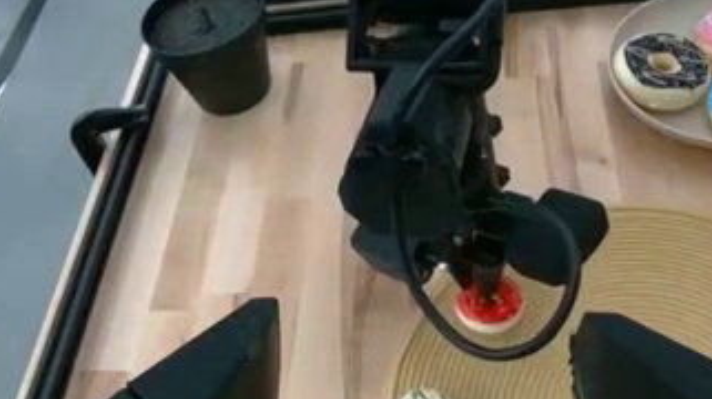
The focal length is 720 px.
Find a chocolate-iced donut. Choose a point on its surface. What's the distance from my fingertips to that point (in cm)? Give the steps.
Where the fingertips would meet: pixel (434, 334), depth: about 11.0 cm
Chocolate-iced donut: pixel (659, 60), depth: about 62.9 cm
Ahead = object depth - fingertip depth = 62.9 - 11.0 = 51.9 cm
Right of the fingertips: about 24.7 cm
Down from the fingertips: about -14.9 cm
Total distance = sqrt(ahead^2 + right^2 + down^2) = sqrt(51.9^2 + 24.7^2 + (-14.9)^2) = 59.4 cm
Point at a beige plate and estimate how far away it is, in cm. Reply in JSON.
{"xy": [668, 14], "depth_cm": 67.4}
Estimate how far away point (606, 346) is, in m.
0.09
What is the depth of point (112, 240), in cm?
65.6
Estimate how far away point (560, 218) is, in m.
0.44
